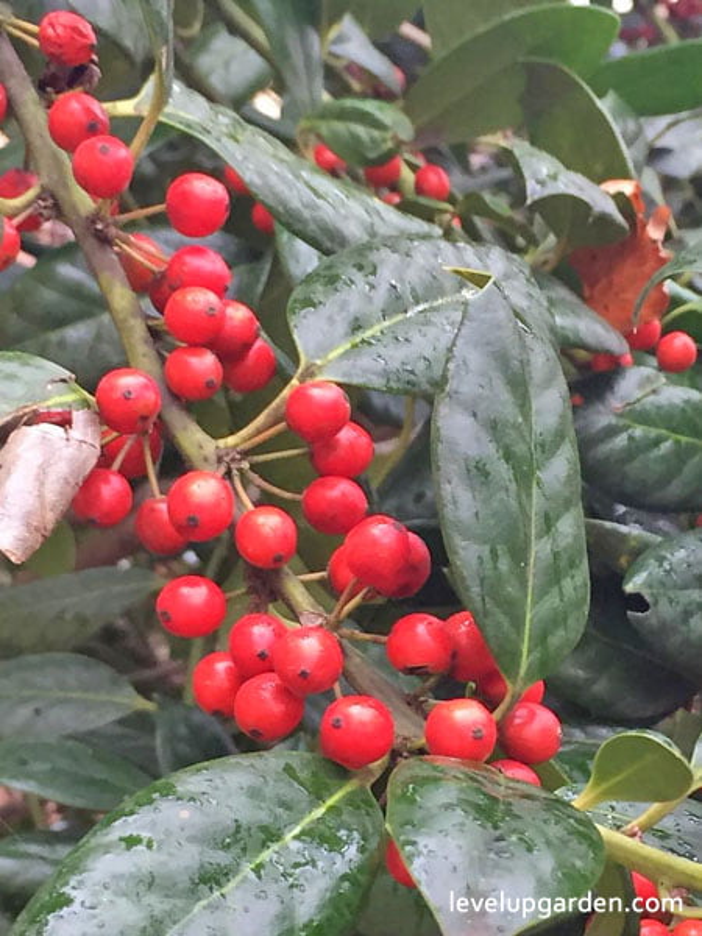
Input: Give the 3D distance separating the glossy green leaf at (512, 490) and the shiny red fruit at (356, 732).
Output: about 1.4 in
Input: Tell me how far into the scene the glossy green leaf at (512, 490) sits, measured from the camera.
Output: about 7.7 in
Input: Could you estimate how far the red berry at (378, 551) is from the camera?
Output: about 7.7 in
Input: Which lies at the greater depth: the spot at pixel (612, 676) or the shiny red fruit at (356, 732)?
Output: the spot at pixel (612, 676)
